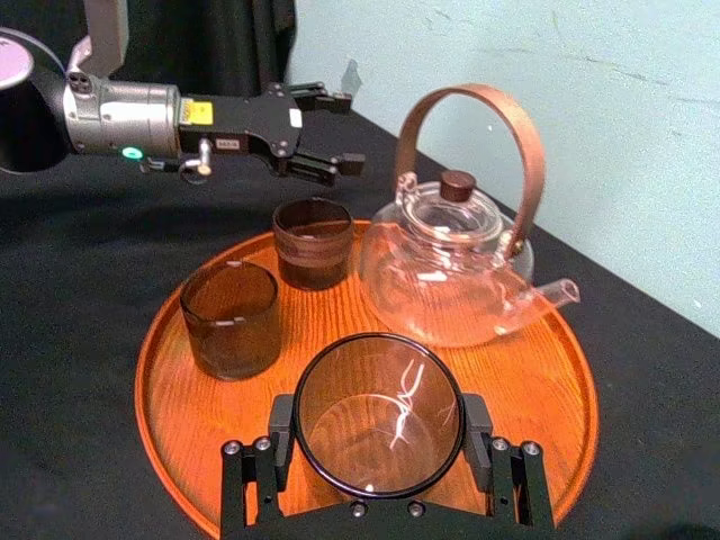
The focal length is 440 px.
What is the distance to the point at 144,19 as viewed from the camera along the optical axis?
2.823 feet

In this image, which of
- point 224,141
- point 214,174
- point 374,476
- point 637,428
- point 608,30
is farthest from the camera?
point 214,174

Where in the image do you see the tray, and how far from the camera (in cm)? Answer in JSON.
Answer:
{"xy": [563, 381], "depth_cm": 33.3}

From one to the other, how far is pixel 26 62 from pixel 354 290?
0.296 m

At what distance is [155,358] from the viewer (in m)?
0.330

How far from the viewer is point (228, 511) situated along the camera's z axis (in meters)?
0.135

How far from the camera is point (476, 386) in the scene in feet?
1.076

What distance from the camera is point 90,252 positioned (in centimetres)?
43.8

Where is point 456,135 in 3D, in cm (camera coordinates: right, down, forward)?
(13.1, -19.7, 61.6)

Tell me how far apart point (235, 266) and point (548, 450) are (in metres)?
0.254

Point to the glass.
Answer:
(379,411)

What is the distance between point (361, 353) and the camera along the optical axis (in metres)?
0.194

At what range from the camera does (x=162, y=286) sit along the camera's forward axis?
15.91 inches

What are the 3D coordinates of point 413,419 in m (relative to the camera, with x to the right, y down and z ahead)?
(0.023, 0.064, 0.199)

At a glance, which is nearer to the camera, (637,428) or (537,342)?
(637,428)

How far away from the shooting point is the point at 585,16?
1.362ft

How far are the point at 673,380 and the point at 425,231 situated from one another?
0.749 feet

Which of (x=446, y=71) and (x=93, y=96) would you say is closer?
(x=93, y=96)

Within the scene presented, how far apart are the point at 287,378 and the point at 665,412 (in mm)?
277
